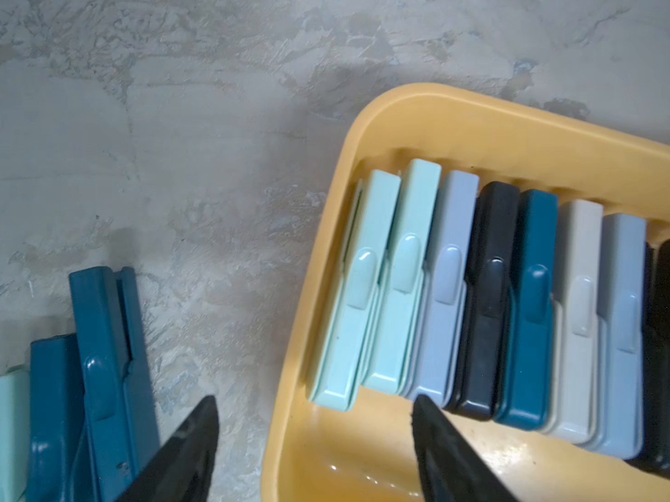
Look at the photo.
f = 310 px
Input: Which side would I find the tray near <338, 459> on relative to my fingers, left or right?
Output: right
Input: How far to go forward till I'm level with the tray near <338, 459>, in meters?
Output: 0.051 m
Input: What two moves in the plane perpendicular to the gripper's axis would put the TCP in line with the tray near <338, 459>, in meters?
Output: right: 0.011 m, then down: 0.118 m
